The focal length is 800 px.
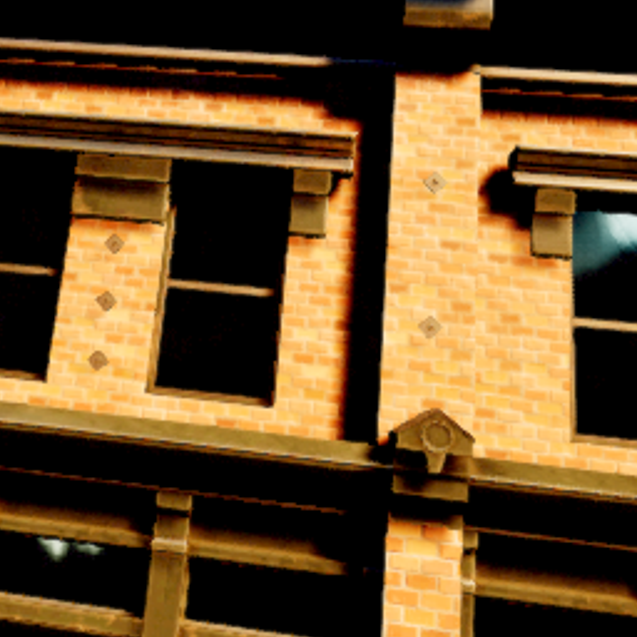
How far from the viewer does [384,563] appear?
5.88 m

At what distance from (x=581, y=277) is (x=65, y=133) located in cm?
432

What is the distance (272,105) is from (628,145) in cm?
287

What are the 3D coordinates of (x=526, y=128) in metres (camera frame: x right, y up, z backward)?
(1.64, 1.60, -6.83)

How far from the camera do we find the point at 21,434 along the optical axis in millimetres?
5644

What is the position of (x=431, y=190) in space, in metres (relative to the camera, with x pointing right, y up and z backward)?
(0.83, 1.03, -6.39)

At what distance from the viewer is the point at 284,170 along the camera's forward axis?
6476mm

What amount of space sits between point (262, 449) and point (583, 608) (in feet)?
7.96

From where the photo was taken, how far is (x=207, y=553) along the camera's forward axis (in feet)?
19.4

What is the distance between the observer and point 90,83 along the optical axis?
6.60m

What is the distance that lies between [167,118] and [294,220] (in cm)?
143

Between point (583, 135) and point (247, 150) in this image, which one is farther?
point (583, 135)

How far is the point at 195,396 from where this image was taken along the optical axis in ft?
20.6

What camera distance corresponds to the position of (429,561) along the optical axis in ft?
19.2

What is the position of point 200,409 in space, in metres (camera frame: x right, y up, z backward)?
(-0.95, -0.68, -6.21)

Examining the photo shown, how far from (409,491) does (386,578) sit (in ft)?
2.04

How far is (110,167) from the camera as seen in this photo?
6.34 meters

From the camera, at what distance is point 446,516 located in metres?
5.86

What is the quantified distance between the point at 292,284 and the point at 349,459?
146cm
